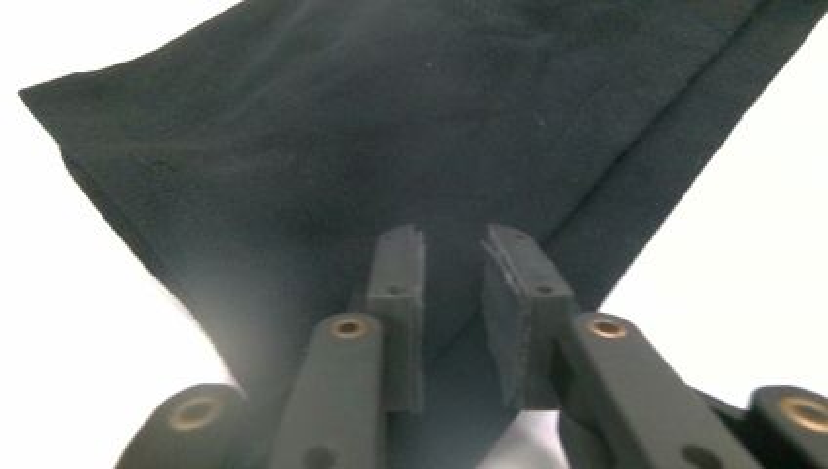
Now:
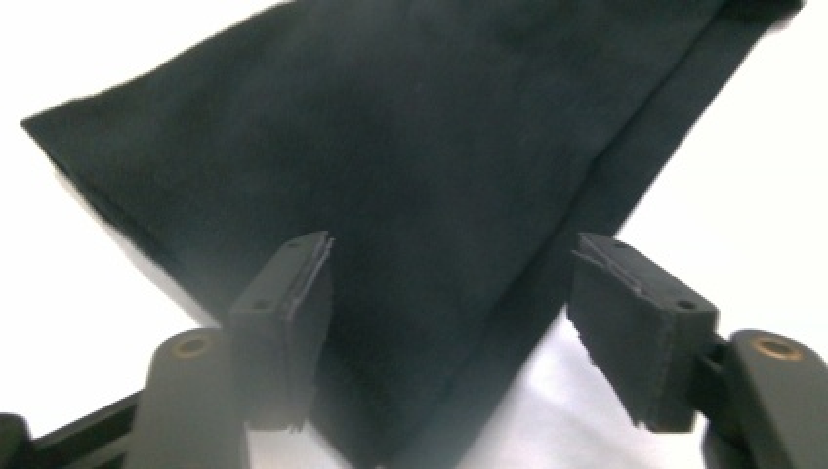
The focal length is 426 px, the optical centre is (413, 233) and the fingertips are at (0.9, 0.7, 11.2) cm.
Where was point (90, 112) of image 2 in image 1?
[94, 86]
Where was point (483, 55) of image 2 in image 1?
[504, 29]
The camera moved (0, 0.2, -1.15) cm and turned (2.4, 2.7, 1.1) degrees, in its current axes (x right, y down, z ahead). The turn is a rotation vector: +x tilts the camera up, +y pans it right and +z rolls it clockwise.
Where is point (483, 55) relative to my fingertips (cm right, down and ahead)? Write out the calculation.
Same point in image 1: (504, 29)
Lens distortion: small
Without the rotation = (504, 29) rotated by (-2.4, -2.7, -1.1) degrees = (478, 51)
Parallax in x = 478 − 483 = -5 px, too small to triangulate
Depth by eye ≈ 18.0 cm
Right of the camera = (x − centre x) × depth / focal length = (483 − 413) × 18.0 / 426 = 3.0 cm
Down from the camera = (y − centre y) × depth / focal length = (55 − 233) × 18.0 / 426 = -7.5 cm
From the fingertips = (right, down, depth) − fingertips = (3.0, -7.5, 18.0) − (0.9, 0.7, 11.2) = (2.1, -8.2, 6.8) cm
Is that point where the fingertips would close? no
